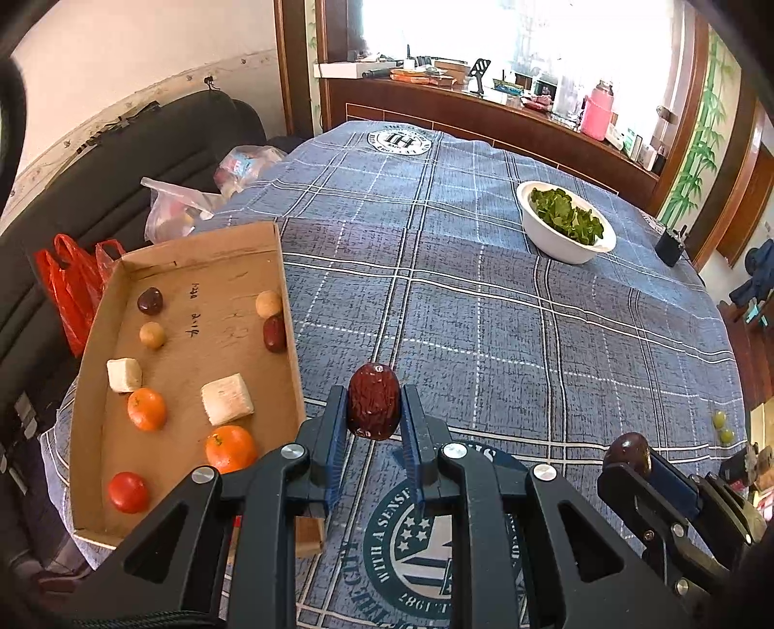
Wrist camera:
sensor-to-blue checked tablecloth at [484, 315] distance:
27.2 centimeters.
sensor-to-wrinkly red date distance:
11.0 centimeters.
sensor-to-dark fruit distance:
23.9 centimeters.
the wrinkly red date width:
2.1 centimeters.
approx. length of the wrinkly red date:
3.1 centimeters.
